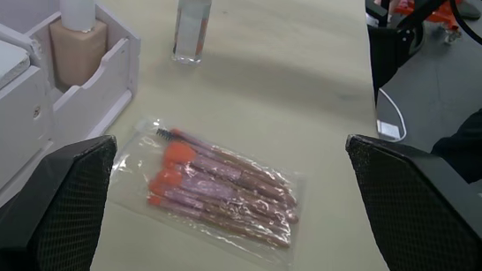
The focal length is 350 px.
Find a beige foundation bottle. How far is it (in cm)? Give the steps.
Location: (79, 35)
Endpoints: (51, 25), (96, 19)
Span in pixels = sqrt((96 - 51)^2 + (25 - 19)^2) = 45 px
Actual span ≈ 3.3 cm
Depth = focal length * actual span / span in pixels = 350 * 3.3 / 45 = 25.7 cm
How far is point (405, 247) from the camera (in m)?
0.073
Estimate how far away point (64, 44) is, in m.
0.253
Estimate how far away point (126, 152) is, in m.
0.276
